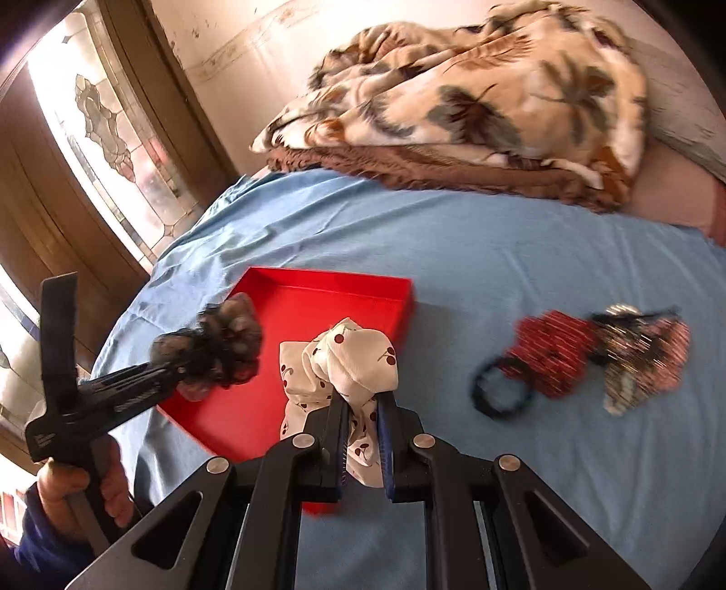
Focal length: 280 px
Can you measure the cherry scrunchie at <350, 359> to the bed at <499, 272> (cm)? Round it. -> approx 26 centimetres
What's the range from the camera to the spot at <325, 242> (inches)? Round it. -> 16 inches.
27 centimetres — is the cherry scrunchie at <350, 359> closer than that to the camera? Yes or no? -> Yes
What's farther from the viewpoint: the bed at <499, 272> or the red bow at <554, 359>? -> Farther: the bed
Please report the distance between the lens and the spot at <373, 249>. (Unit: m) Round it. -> It's 0.38 metres away.
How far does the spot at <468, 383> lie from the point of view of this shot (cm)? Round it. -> Somewhere near 23 centimetres.
